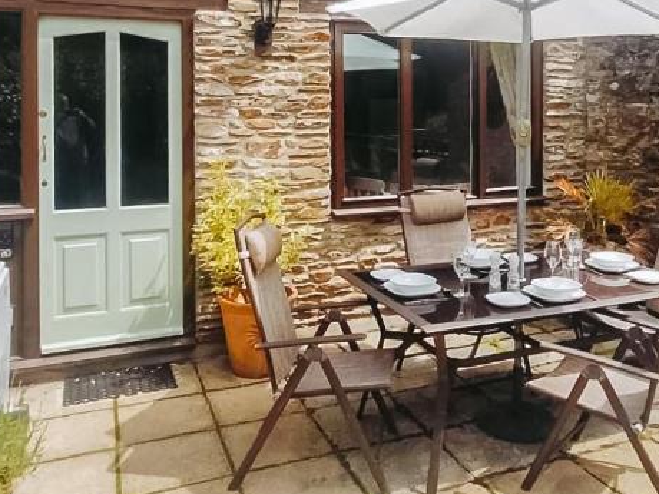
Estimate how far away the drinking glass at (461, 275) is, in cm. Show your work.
Opposite edges: (459, 252), (465, 296)
Real span: about 26.2 cm
Span in the image = sqrt((465 - 459)^2 + (296 - 252)^2) = 44 px
Focal length: about 690 px
Depth = focal length * real span / span in the image = 690 * 26.2 / 44 = 410.9 cm
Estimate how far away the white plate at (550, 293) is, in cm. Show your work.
Opposite edges: (523, 291), (585, 291)
Real span: about 32.6 cm
Span in the image = 585 - 523 = 62 px
Depth = focal length * real span / span in the image = 690 * 32.6 / 62 = 362.8 cm
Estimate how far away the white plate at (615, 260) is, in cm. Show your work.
Opposite edges: (585, 260), (639, 265)
Real span: about 34.2 cm
Span in the image = sqrt((639 - 585)^2 + (265 - 260)^2) = 54 px
Depth = focal length * real span / span in the image = 690 * 34.2 / 54 = 437.0 cm
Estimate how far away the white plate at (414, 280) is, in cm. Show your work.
Opposite edges: (384, 282), (437, 280)
Real span: about 30.1 cm
Span in the image = sqrt((437 - 384)^2 + (282 - 280)^2) = 53 px
Depth = focal length * real span / span in the image = 690 * 30.1 / 53 = 391.9 cm
